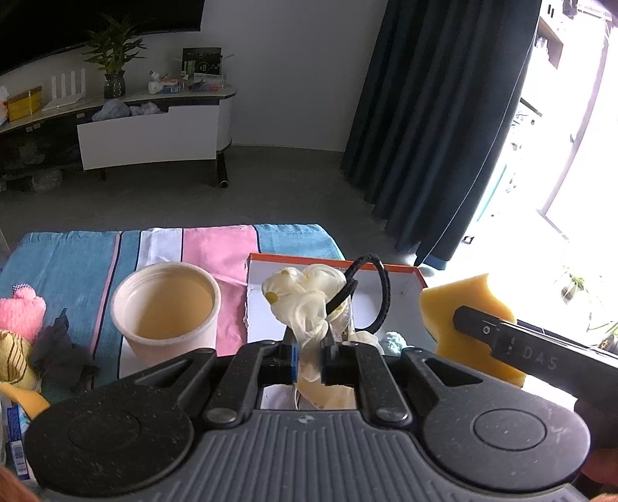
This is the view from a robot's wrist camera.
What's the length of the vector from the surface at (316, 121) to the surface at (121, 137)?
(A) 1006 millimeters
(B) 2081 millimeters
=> A
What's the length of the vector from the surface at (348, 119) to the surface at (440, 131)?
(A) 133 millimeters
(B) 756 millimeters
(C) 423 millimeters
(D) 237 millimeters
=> B
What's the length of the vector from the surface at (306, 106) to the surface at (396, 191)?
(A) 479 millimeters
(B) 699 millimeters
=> B
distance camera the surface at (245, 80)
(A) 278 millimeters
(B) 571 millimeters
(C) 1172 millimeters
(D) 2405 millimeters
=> C
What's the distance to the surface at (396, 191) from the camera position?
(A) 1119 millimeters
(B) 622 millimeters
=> A
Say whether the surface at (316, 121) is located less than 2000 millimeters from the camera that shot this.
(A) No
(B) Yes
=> B
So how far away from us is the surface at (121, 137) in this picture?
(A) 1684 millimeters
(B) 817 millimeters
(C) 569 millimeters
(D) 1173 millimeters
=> B
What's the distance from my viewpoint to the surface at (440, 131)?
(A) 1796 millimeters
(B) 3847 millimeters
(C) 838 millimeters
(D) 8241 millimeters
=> C
